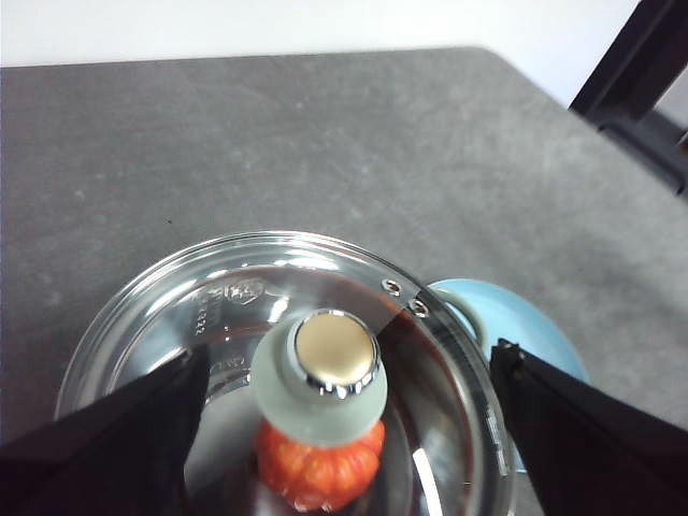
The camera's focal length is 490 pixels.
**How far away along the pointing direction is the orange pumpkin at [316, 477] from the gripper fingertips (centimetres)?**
10.4 centimetres or so.

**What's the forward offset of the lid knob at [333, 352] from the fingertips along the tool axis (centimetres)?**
Something like 8.4 centimetres.

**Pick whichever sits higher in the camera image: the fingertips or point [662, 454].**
The fingertips are higher in the camera image.

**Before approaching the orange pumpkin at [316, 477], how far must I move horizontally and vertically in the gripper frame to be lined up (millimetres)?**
Move the gripper 20 millimetres left and 144 millimetres down.

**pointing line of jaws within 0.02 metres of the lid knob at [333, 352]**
no

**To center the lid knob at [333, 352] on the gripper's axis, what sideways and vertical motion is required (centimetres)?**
The in-plane displacement from the gripper axis to the lid knob at [333, 352] amounts to 0.9 centimetres left and 5.0 centimetres down.

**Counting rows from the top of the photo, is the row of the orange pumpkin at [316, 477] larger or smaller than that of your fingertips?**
The row number is larger for the orange pumpkin at [316, 477].

